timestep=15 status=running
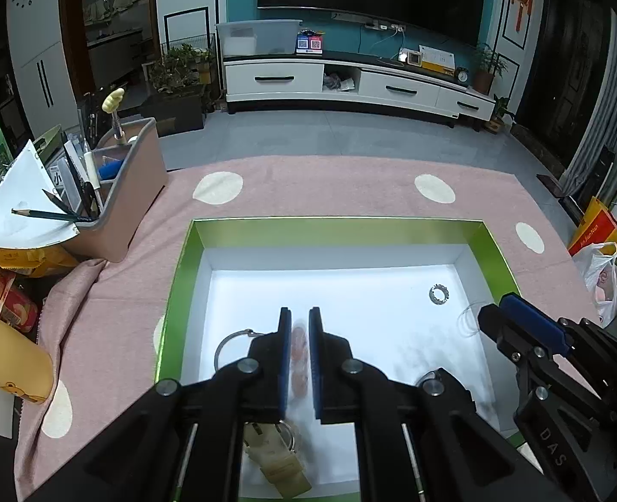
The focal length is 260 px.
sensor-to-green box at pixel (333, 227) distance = 21.6 cm
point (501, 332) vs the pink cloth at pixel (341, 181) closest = Point (501, 332)
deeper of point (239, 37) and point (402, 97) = Point (402, 97)
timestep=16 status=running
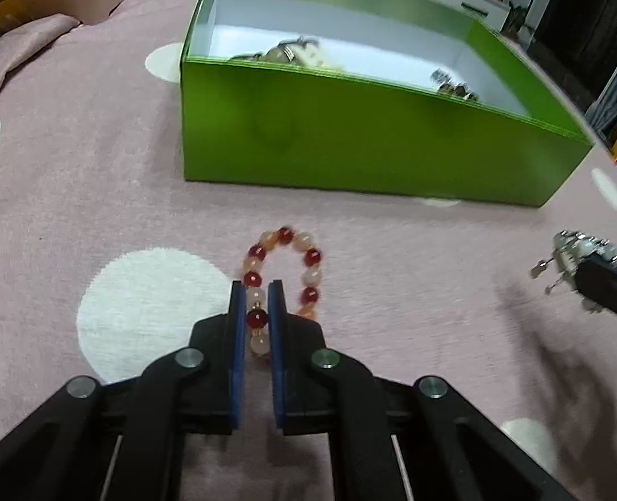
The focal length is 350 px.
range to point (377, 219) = 19.3 cm
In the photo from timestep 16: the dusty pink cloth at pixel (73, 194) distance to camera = 15.1 cm
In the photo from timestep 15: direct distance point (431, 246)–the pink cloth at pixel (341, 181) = 16.7 cm
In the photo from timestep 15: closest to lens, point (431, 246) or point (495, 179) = Point (431, 246)
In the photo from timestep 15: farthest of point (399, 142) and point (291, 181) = Point (399, 142)
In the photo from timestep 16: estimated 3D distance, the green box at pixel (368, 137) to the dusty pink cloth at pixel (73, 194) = 15.5 cm
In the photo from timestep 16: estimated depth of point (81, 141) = 16.9 cm
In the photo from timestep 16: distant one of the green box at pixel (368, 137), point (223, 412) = The green box at pixel (368, 137)
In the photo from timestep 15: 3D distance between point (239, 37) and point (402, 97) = 111.3 cm
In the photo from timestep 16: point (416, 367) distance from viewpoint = 15.3 cm
